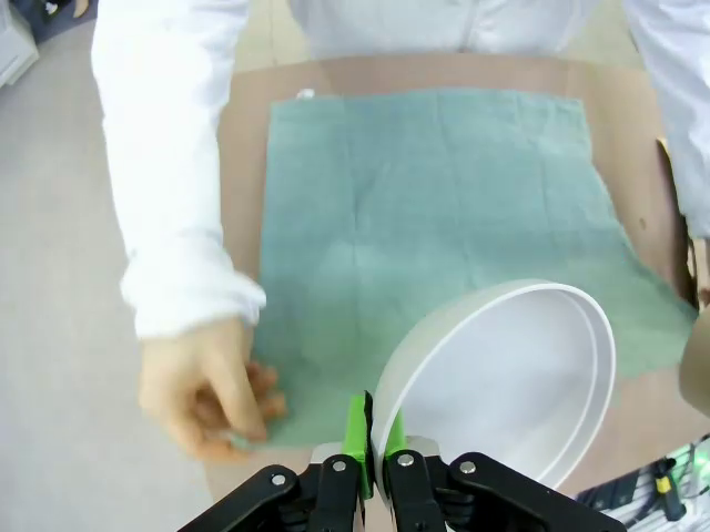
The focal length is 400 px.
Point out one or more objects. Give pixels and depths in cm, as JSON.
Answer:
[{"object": "mat", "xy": [433, 212], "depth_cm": 46.2}]

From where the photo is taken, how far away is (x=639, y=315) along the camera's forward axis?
0.475 metres

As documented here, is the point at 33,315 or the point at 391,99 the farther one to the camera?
the point at 33,315

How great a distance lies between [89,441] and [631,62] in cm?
273.5

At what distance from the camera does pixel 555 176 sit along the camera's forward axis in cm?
48.8

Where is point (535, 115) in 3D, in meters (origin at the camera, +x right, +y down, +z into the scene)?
(0.259, -0.220, 0.488)

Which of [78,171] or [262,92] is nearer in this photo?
[262,92]

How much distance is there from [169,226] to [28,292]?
1.318 meters

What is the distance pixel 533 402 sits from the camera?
0.544ft

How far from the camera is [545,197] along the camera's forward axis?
0.482 meters

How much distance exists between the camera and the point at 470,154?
473 millimetres

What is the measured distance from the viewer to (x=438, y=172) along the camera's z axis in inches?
18.33

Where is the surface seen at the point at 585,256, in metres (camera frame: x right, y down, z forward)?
(0.321, -0.024, 0.482)

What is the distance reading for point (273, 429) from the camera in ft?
1.407

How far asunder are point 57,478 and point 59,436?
193 mm

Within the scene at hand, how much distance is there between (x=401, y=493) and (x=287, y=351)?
14.08 inches

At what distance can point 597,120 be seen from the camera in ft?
1.652
